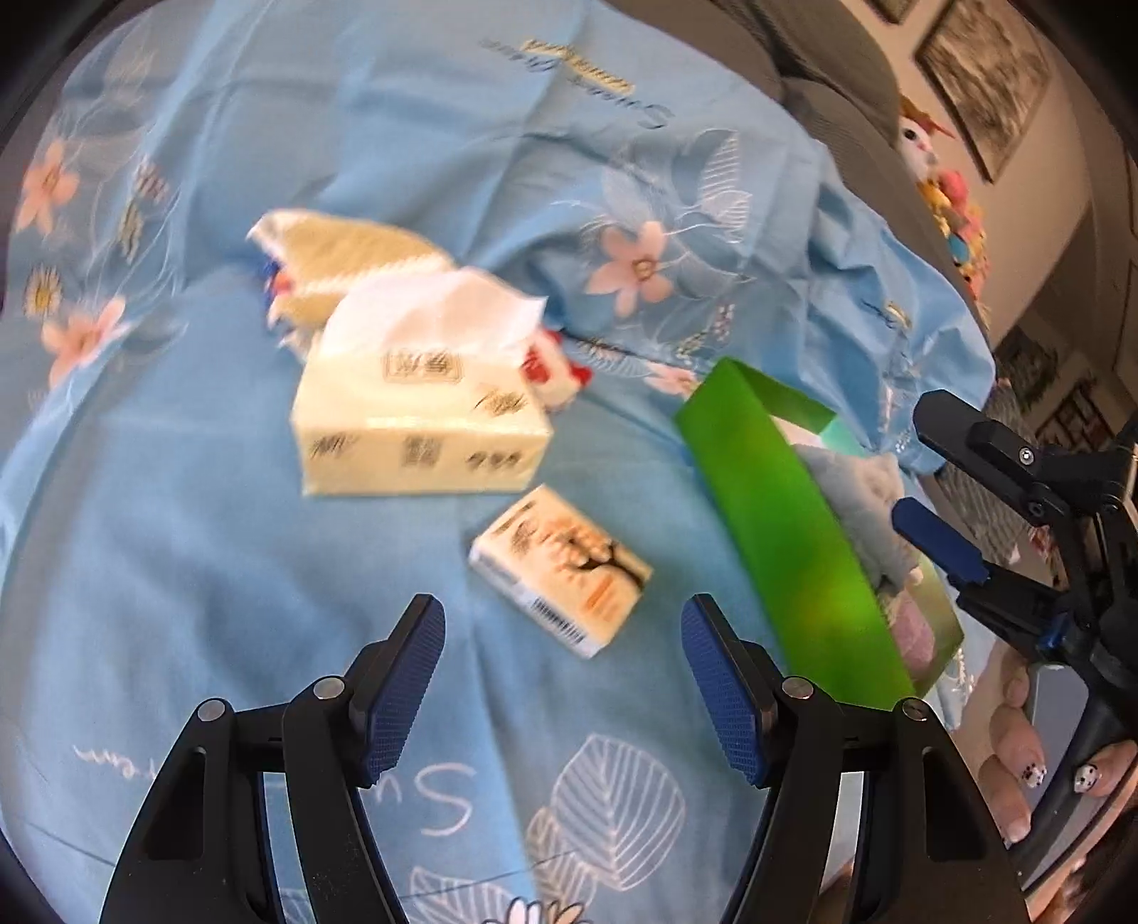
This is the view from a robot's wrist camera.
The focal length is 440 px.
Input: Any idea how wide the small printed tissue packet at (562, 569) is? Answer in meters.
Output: Something like 0.072 m.
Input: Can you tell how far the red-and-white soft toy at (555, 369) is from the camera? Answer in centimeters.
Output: Its depth is about 28.6 cm.
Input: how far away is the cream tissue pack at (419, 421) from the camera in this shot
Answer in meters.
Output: About 0.182 m from the camera.
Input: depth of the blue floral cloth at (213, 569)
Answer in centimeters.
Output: 14.5 cm from the camera.
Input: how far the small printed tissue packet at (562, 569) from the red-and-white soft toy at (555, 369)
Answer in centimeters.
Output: It's about 15.0 cm.
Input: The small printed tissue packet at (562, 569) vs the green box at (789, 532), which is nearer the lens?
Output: The small printed tissue packet sits closer.
